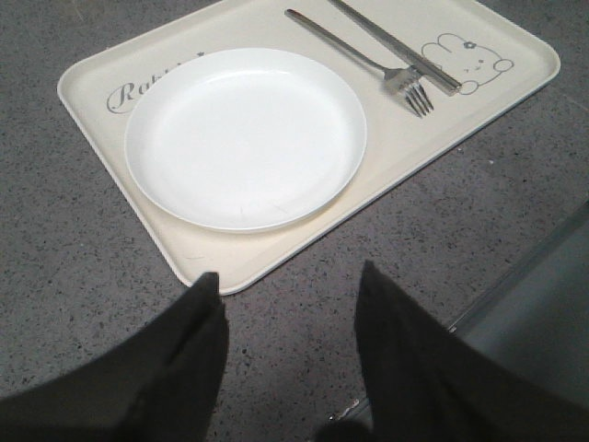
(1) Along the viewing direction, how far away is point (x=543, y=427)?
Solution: around 61 mm
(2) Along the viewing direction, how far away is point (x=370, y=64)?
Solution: around 410 mm
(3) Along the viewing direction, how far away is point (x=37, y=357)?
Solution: around 274 mm
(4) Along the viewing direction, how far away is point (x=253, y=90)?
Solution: around 393 mm
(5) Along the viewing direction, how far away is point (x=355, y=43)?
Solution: around 430 mm
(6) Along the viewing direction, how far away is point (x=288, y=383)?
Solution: around 263 mm
